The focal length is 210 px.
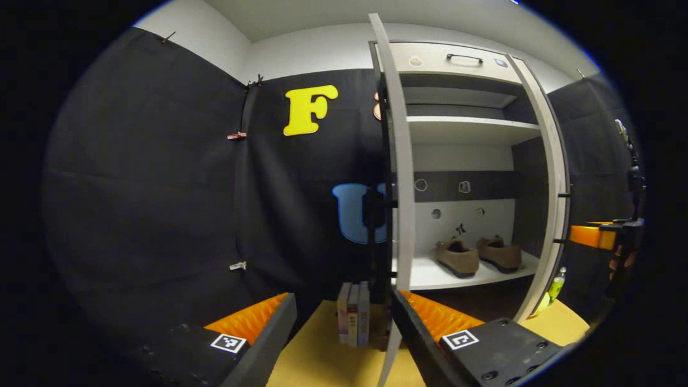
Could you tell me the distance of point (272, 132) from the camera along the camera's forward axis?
3.159ft

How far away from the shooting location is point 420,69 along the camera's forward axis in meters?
0.42

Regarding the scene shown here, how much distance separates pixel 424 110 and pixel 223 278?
1182mm

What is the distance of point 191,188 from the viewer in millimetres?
639

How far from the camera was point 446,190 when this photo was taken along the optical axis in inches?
26.63

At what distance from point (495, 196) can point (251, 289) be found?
125.4cm

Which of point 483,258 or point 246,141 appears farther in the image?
point 246,141

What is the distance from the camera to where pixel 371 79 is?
3.134 feet

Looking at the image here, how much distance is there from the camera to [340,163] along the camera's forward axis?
37.29 inches

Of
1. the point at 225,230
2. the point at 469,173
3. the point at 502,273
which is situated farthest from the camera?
the point at 225,230

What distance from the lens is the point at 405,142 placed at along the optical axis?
0.19m

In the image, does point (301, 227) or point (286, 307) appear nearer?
point (286, 307)

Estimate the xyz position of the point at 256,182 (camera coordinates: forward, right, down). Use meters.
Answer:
(0.954, -0.438, -0.064)

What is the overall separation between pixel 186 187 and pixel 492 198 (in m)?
1.19

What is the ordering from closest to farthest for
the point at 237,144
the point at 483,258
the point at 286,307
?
the point at 286,307
the point at 483,258
the point at 237,144

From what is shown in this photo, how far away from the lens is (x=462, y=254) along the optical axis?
0.45 metres

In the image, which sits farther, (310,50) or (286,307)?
(310,50)

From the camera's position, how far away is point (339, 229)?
3.101ft

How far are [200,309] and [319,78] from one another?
1.43 metres

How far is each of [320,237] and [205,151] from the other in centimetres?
70.8

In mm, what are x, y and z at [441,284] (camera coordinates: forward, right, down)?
(409, 242, 252)

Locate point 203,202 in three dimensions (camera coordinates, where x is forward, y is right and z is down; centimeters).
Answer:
(70.3, -58.8, 3.7)

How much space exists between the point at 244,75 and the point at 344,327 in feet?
5.28
